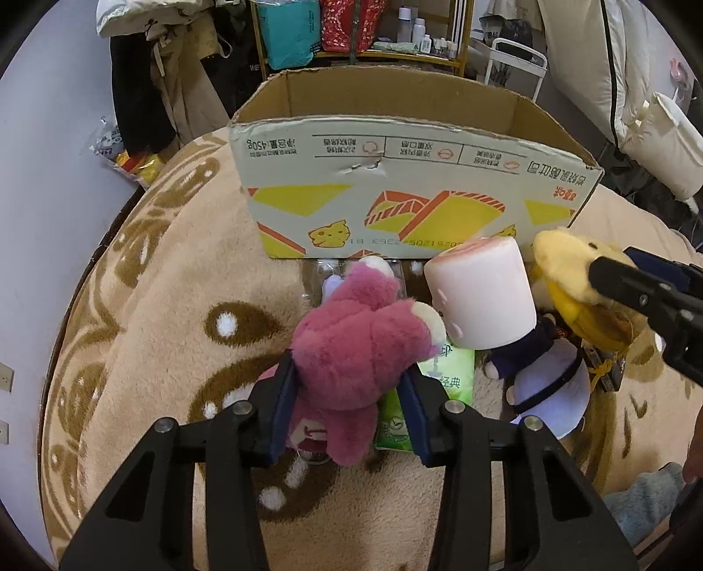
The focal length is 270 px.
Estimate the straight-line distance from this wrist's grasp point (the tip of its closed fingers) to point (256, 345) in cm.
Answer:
7.6

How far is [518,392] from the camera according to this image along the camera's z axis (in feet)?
0.458

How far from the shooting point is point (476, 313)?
124 millimetres

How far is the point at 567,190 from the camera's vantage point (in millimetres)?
133

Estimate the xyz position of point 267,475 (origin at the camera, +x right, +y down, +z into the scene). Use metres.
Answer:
(-0.051, 0.121, 0.136)

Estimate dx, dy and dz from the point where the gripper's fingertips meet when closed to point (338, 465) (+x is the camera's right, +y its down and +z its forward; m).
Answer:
(-0.005, 0.077, 0.011)

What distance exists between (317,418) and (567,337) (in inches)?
7.51

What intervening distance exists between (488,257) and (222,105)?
3.488ft

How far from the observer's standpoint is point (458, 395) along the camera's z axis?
0.135 metres

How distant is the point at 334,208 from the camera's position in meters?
0.160

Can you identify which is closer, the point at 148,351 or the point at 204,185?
the point at 148,351

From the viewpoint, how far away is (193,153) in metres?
0.344

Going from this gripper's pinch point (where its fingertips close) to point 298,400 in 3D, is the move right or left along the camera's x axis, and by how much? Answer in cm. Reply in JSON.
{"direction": "left", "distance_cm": 2.1}

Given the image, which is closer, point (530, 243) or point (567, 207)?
point (567, 207)

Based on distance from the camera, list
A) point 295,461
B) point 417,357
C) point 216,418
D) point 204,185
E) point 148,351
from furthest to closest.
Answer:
point 204,185
point 148,351
point 295,461
point 417,357
point 216,418

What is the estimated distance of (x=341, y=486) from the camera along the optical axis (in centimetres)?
13.5

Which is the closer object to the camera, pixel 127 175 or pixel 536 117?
pixel 536 117

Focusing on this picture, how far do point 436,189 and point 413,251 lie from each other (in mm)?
60

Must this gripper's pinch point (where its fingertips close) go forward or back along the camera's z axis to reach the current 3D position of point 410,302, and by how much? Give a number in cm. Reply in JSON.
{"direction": "back", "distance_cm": 2.4}

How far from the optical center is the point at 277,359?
17.0cm

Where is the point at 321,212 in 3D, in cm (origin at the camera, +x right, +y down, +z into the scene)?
(-1.6, -4.6, 16.3)

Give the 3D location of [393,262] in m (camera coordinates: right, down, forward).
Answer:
(0.035, -0.019, 0.208)

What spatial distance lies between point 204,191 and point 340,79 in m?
0.190

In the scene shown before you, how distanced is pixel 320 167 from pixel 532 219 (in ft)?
0.503

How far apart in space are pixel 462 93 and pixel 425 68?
0.774 metres

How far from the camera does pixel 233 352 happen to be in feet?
0.564

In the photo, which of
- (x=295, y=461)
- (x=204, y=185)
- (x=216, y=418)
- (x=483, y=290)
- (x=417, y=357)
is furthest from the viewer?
(x=204, y=185)
